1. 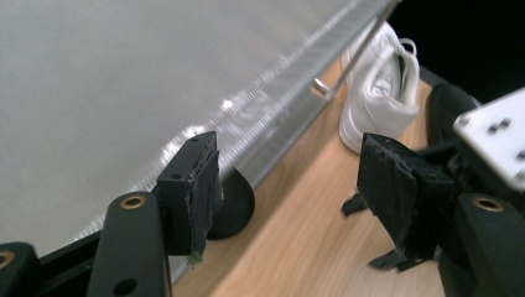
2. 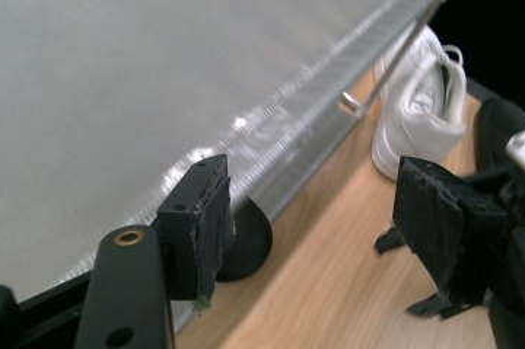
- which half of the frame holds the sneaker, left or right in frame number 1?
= right
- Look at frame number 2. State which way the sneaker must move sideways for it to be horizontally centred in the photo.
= left
